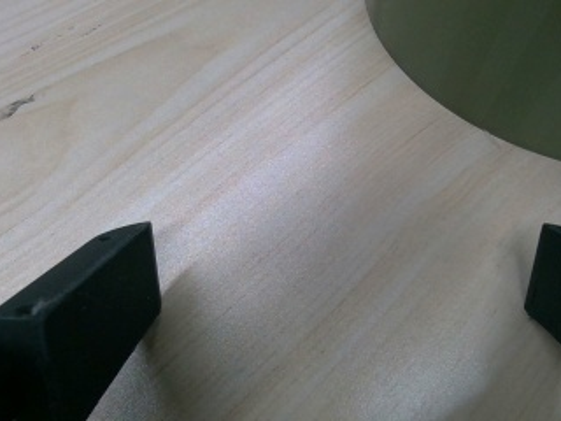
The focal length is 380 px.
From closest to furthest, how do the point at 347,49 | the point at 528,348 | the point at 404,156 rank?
the point at 528,348 → the point at 404,156 → the point at 347,49

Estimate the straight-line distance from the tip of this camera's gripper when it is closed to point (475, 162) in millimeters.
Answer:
47

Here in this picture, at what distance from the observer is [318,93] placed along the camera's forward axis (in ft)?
0.423

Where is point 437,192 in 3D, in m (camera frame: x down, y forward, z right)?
(-0.005, 0.110, 0.047)

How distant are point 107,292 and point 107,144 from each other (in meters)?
0.069

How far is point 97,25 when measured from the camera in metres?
0.150

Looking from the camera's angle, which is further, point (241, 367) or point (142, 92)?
point (142, 92)

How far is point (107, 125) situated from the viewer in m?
0.127

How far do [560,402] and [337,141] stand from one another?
0.293ft

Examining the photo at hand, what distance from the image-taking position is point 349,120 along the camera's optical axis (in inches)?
4.84

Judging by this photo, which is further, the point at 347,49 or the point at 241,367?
the point at 347,49

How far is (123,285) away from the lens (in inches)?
2.92

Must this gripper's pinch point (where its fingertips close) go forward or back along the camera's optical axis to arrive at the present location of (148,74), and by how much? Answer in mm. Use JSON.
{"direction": "forward", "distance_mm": 25}

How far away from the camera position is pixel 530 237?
0.101m

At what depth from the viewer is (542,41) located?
0.088m

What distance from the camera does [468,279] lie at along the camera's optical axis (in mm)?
97

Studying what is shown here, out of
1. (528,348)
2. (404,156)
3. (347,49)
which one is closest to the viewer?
(528,348)

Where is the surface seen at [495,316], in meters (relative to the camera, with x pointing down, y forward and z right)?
(0.027, 0.093, 0.055)

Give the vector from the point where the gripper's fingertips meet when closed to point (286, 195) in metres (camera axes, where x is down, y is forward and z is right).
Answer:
(-0.011, 0.001, -0.017)

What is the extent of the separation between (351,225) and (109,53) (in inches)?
4.29

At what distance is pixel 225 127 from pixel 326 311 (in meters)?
0.067

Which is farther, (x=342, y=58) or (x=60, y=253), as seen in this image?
(x=342, y=58)

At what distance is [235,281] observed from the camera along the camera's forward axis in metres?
0.101

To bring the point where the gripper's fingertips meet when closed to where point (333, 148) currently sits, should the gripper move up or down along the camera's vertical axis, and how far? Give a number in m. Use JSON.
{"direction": "up", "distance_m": 0.026}

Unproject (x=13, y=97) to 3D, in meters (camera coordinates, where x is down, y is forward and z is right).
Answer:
(-0.039, 0.135, -0.091)

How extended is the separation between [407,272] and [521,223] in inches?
1.47

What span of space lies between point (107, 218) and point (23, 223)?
0.024 meters
